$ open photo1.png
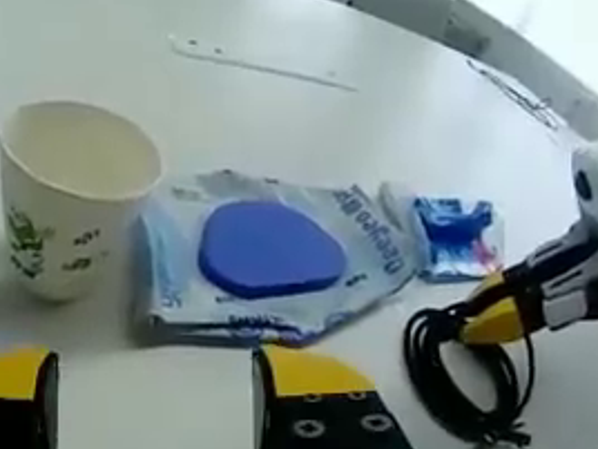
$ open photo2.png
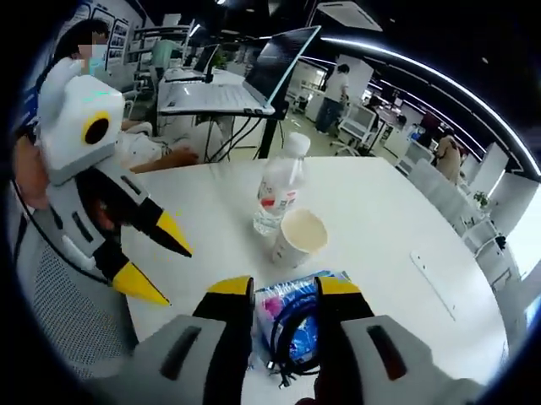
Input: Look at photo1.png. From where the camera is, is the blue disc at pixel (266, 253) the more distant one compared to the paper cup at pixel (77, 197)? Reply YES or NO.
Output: YES.
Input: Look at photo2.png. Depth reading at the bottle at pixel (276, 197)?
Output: 24.3 cm.
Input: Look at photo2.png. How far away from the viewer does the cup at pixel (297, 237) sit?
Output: 22.4 cm.
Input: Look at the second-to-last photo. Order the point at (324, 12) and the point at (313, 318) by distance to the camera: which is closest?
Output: The point at (313, 318).
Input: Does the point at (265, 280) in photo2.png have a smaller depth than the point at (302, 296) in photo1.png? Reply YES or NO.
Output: YES.
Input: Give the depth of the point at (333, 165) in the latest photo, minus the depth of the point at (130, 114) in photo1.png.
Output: 24.5 cm.
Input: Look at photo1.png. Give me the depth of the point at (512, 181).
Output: 71.4 cm.
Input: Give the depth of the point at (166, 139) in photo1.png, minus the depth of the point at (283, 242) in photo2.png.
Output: 13.5 cm.
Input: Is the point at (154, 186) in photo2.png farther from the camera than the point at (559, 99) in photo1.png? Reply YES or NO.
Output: NO.
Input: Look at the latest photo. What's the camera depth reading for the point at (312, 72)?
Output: 398.1 cm.
